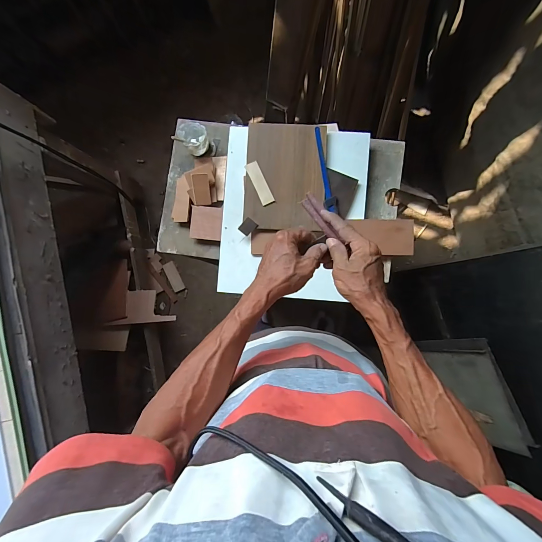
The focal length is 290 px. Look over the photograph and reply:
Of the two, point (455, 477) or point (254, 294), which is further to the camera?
point (254, 294)

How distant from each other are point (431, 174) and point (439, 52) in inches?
16.55

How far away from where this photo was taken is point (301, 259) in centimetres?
38.2

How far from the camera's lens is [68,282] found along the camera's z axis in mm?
1234

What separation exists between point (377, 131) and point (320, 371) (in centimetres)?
100.2

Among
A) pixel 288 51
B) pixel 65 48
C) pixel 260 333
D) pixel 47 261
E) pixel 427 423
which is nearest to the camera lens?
pixel 427 423

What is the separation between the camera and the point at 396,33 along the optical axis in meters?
0.851

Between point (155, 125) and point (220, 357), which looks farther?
point (155, 125)

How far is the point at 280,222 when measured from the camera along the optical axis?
67.0cm

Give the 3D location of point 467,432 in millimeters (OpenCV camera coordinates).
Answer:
(207, 170, 303)

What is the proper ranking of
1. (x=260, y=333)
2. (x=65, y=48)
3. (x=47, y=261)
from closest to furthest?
(x=260, y=333)
(x=47, y=261)
(x=65, y=48)

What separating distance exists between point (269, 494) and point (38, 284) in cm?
73.7

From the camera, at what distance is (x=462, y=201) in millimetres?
1110

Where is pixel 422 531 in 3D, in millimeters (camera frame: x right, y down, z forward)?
(84, 144, 159)

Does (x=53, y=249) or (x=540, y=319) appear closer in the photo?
(x=540, y=319)

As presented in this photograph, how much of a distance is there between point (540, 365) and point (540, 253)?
0.836ft

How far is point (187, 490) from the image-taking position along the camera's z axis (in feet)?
0.633

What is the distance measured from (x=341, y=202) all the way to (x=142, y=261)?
0.865 metres

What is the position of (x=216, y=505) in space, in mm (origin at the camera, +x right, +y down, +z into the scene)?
(-33, 144, 176)

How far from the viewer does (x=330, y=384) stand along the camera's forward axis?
318 mm

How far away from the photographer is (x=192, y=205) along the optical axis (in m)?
0.700

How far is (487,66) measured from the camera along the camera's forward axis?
32.99 inches

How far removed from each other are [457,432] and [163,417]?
31.3 centimetres
